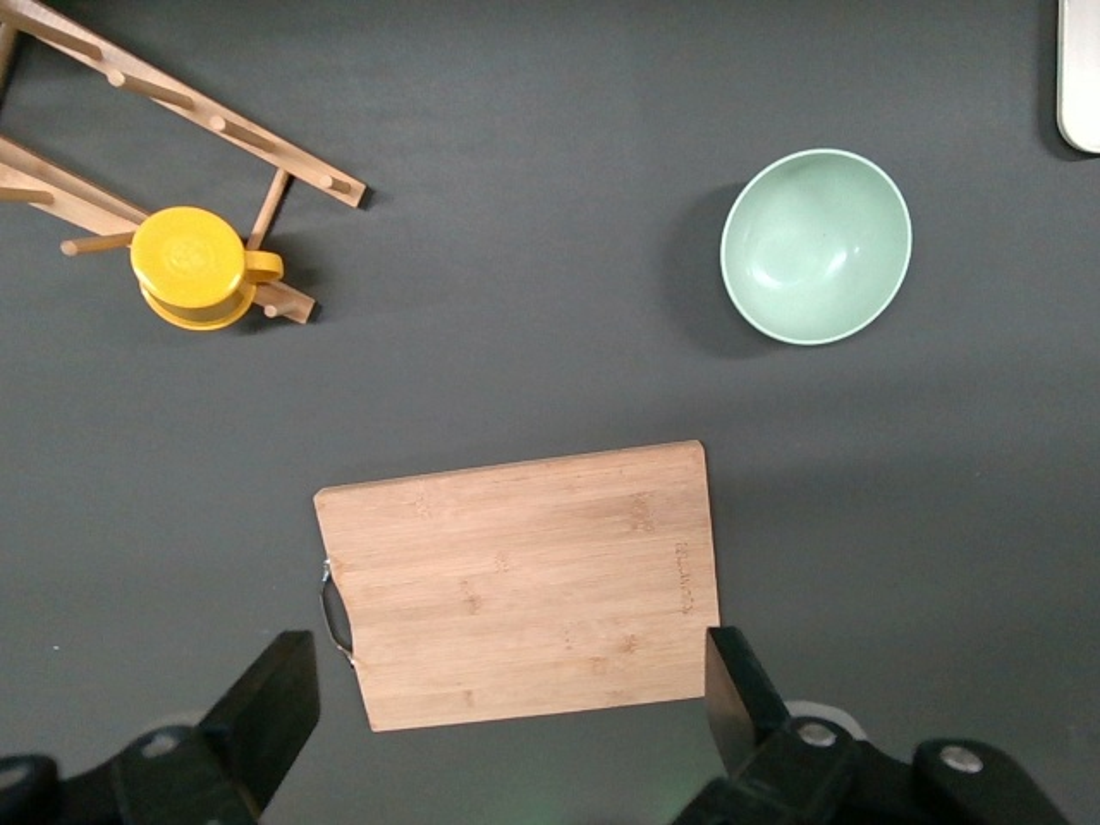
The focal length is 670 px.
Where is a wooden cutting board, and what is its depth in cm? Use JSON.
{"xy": [516, 585], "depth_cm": 58.1}
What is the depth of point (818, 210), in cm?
50.3
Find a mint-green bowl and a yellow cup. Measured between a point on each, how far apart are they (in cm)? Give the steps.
Mint-green bowl: pixel (817, 248), depth ≈ 51.3 cm
Yellow cup: pixel (195, 267), depth ≈ 43.2 cm
Gap in the image plane ≈ 43.9 cm
Depth gap = 51.3 - 43.2 = 8.1 cm
Total distance = sqrt(gap in the image plane^2 + depth gap^2) = sqrt(43.9^2 + 8.1^2) = 44.6 cm
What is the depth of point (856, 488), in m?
0.569
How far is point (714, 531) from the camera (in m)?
0.580
